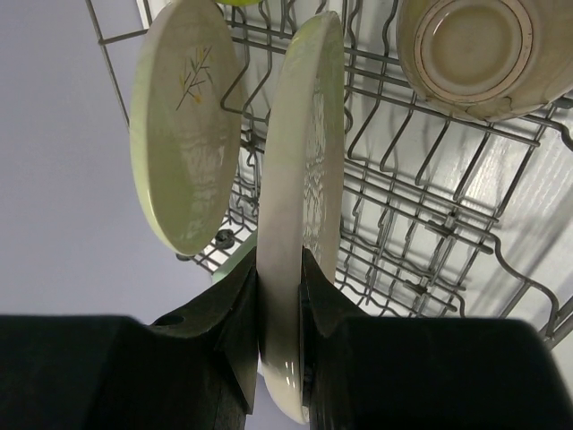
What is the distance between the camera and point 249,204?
48.7 centimetres

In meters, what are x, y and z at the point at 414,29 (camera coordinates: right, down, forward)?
(0.063, -0.096, 0.182)

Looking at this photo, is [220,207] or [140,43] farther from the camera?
[140,43]

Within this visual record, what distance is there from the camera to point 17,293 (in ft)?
1.465

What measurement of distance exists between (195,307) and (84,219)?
47.4cm

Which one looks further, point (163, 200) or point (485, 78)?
point (163, 200)

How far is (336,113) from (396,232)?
16.3 centimetres

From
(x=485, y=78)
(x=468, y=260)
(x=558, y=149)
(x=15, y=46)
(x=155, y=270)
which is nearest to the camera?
(x=485, y=78)

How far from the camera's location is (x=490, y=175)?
0.872ft

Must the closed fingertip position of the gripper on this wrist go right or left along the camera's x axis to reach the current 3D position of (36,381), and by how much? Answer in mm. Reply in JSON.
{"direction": "left", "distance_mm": 17}

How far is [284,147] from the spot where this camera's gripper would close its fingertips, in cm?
5.3

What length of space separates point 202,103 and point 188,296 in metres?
0.517

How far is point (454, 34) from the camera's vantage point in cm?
16.8

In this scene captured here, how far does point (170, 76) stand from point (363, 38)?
0.146 metres

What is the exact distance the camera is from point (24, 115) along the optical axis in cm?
37.7

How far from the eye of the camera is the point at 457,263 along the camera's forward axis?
33.0 cm

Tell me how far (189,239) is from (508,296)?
0.287 m

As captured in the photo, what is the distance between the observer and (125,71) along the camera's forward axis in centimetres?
44.3

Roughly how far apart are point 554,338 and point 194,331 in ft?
0.817

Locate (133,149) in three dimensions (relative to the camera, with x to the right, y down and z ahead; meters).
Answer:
(-0.097, -0.039, 0.212)

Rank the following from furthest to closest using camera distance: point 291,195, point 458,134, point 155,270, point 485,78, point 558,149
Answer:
point 155,270 > point 458,134 > point 558,149 > point 485,78 > point 291,195

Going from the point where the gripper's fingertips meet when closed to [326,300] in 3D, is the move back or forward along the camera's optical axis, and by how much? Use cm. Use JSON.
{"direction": "back", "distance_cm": 6.0}

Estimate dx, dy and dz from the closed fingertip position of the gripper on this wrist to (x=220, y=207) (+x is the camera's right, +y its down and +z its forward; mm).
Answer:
(-71, -25, 222)

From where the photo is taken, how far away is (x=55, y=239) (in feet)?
1.505

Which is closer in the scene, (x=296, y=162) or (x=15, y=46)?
(x=296, y=162)

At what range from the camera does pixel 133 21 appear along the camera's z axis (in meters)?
0.423

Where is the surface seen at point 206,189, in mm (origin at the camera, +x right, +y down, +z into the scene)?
(-83, -23, 335)
